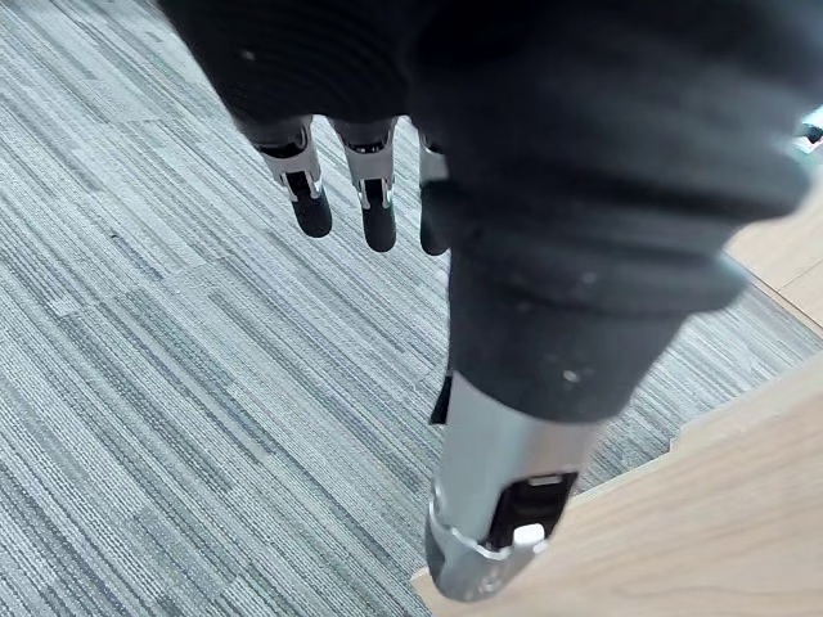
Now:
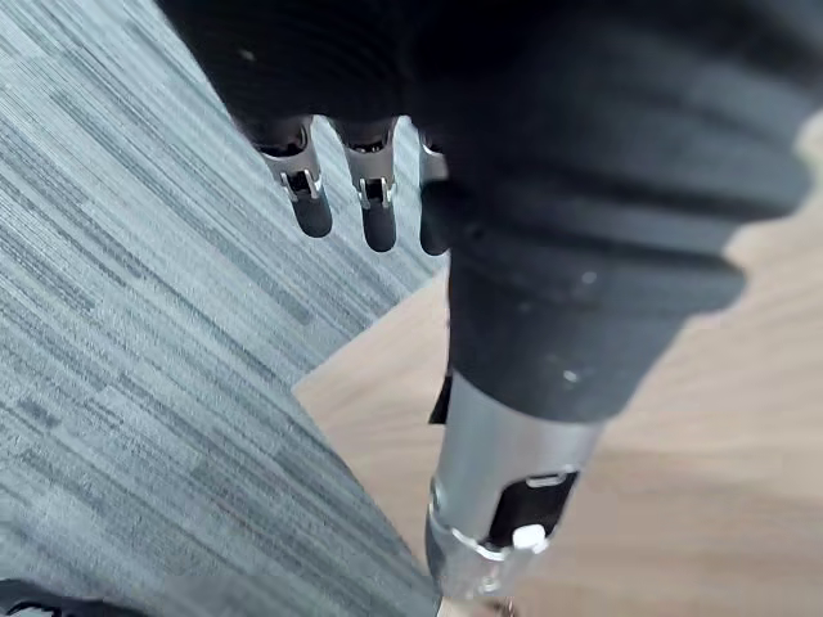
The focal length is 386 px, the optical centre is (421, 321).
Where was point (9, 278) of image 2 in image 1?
[164, 466]
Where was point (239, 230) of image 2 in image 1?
[353, 396]
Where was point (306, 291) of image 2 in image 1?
[414, 453]
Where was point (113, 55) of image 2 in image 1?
[257, 258]
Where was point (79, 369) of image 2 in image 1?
[214, 562]
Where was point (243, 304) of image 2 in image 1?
[358, 473]
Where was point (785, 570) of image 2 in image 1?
out of view
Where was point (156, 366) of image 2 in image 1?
[281, 554]
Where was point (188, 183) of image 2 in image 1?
[311, 357]
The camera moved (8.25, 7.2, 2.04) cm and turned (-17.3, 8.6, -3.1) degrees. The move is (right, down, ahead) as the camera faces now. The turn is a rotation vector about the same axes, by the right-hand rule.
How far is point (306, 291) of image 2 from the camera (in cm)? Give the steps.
Same point in image 1: (414, 453)
Lens distortion: small
With the camera's turn undone = (414, 453) rotated by (17.3, -8.6, 3.1) degrees = (353, 330)
Disparity in x = 353 - 306 = 47 px
Pixels from centre = 353 - 421 = -68 px
Depth = (focal length * move right - pixels from centre * move ahead) / disparity = (386 * 8.25 - (-68) * 2.04) / 47 = (3184.5 - (-138.72)) / 47 = 3323.22 / 47 = 70.7 cm
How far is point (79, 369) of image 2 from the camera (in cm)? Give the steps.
Same point in image 1: (214, 562)
Lens distortion: small
With the camera's turn undone = (214, 562) rotated by (17.3, -8.6, 3.1) degrees = (156, 424)
Disparity in x = 156 - 79 = 77 px
Pixels from centre = 156 - 421 = -265 px
Depth = (focal length * move right - pixels from centre * move ahead) / disparity = (386 * 8.25 - (-265) * 2.04) / 77 = (3184.5 - (-540.6)) / 77 = 3725.1 / 77 = 48.4 cm
